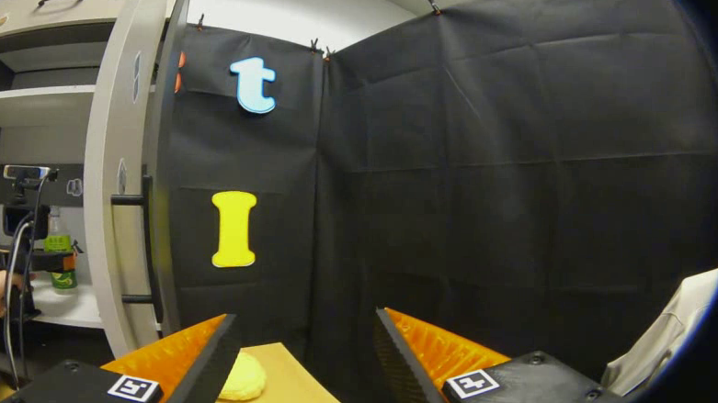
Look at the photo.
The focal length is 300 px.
For the log: distance between the point at (91,11) and the point at (79,173)?
A) 453 millimeters B) 237 millimeters C) 124 millimeters D) 65 millimeters
A

Camera-to-point at (342,34) range?
A) 367 millimeters B) 1589 millimeters C) 763 millimeters
B

Check the photo: how much farther is the point at (309,323) than the point at (360,285)?
A) 386 millimeters B) 83 millimeters C) 179 millimeters D) 38 millimeters
C

I'm checking: the point at (417,7) further than 4000 millimeters from the camera?
A) Yes B) No
B

I'm trying to tell which is farther from the camera, the point at (91,11) or the point at (79,173).
A) the point at (79,173) B) the point at (91,11)
A

